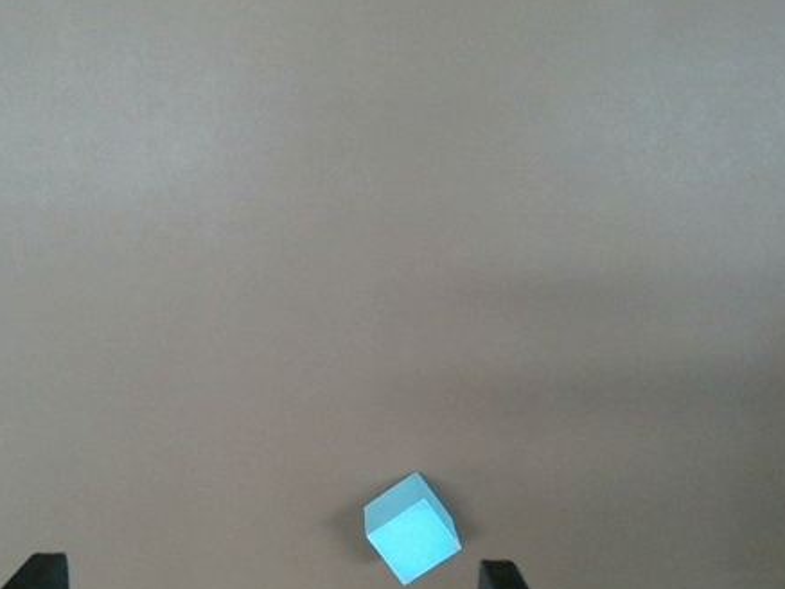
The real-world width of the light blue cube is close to 2.7 inches.
